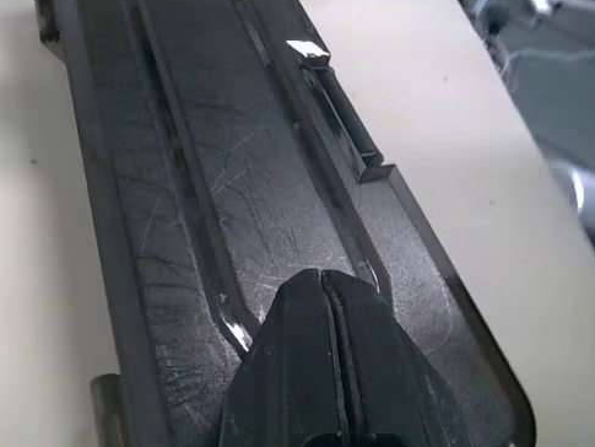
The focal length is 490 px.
Check whether the distance from the camera to point (44, 48) exceeds 24 cm. Reply YES or NO.

NO

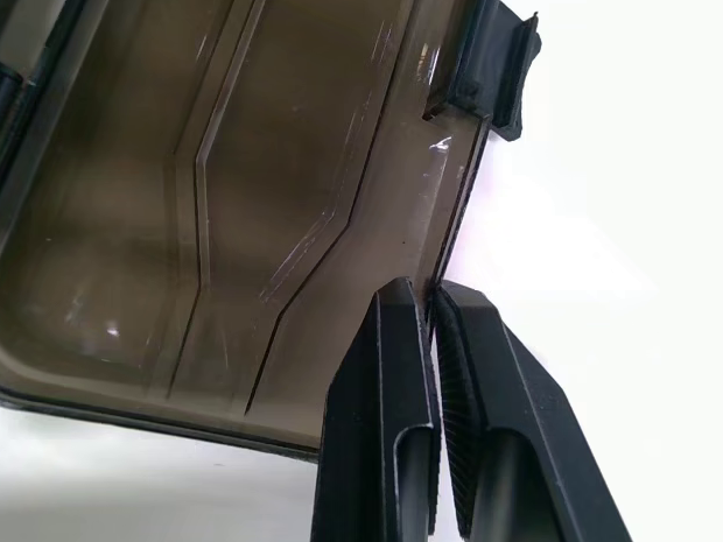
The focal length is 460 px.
Check whether the distance from the camera to point (503, 372) exceeds 4.9 cm. Reply YES or NO.

YES

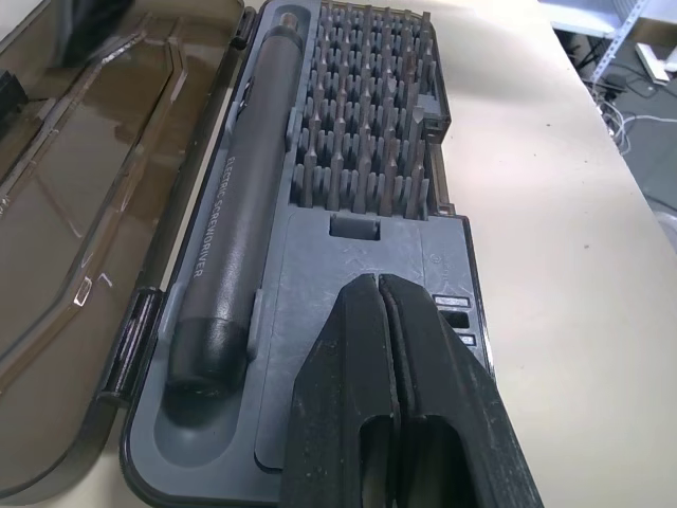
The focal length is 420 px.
Check whether the distance from the camera to point (128, 231) exceeds 20 cm. Reply YES or NO.

NO

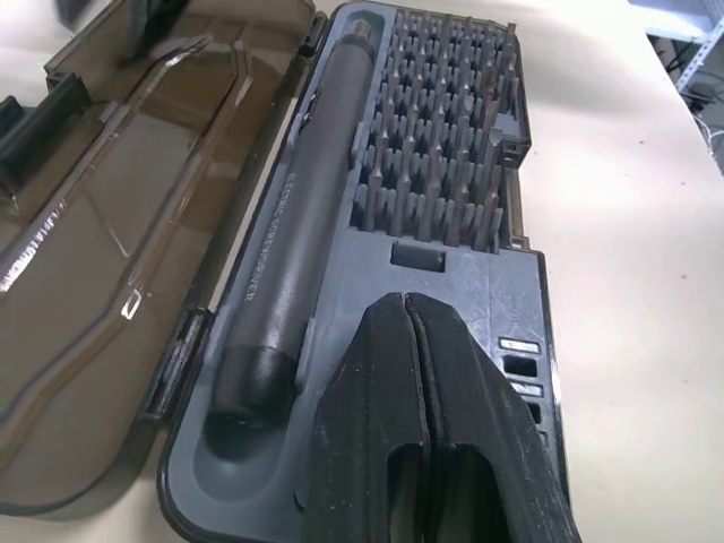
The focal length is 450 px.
Check whether the distance from the camera to point (360, 248) exceeds 21 cm. Reply YES or NO.

NO

